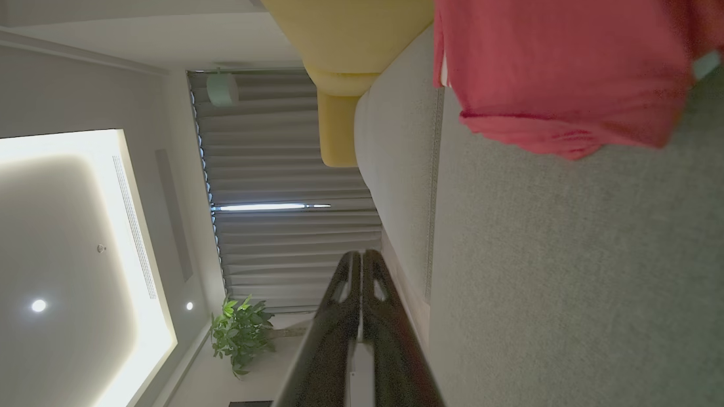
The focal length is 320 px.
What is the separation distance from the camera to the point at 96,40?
1.965 m

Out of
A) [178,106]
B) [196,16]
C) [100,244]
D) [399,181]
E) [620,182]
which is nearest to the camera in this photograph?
[620,182]

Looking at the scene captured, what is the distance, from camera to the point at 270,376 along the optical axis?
309.7cm

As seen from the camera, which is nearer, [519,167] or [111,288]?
[519,167]

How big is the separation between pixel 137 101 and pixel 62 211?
1.196 meters

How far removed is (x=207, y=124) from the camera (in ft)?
11.571

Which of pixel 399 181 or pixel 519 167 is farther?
pixel 399 181

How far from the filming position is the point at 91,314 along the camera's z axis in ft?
7.947

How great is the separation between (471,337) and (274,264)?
12.964 feet

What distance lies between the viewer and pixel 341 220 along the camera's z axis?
12.736 feet

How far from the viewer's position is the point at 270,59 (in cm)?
292.1

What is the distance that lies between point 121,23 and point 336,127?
4.943 feet

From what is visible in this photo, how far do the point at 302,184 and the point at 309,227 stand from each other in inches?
20.54

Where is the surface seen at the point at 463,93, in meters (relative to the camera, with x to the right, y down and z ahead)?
(0.062, -0.067, 0.204)

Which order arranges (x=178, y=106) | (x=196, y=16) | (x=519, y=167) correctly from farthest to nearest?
(x=178, y=106) → (x=196, y=16) → (x=519, y=167)

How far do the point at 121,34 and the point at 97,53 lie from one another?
698 millimetres

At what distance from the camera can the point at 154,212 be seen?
10.202ft

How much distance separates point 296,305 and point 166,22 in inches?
130.85

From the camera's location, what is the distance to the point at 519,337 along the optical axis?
19.7 centimetres

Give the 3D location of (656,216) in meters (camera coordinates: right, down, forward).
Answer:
(0.109, 0.005, 0.117)

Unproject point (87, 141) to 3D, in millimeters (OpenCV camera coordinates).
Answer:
(-2118, -484, 2463)

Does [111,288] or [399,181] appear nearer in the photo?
[399,181]

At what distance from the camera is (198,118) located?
350.9 cm
